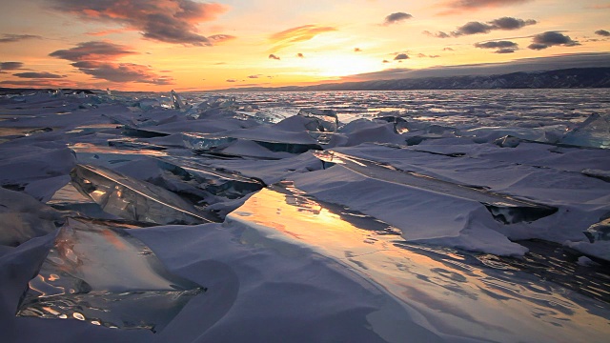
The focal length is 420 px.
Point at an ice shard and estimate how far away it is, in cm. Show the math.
Position in the image: (441, 187)
Edge pixels: (314, 152), (552, 213)
Size in the image = √((552 − 314)² + (213 − 152)²) = 246 px
Physical size ≈ 155.9 cm
Distance from the camera = focal length × physical size ÷ size in the image = 420 × 155.9 ÷ 246 = 266.2 cm
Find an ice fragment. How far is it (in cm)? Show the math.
Position in the image: (105, 279)
Edge pixels: (38, 272), (204, 291)
Size in the image = √((204 − 38)² + (291 − 272)²) = 167 px
Physical size ≈ 52.9 cm
Distance from the camera = focal length × physical size ÷ size in the image = 420 × 52.9 ÷ 167 = 133.0 cm
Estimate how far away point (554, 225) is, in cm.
229.0
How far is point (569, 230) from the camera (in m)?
2.244
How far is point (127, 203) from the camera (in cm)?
219.8
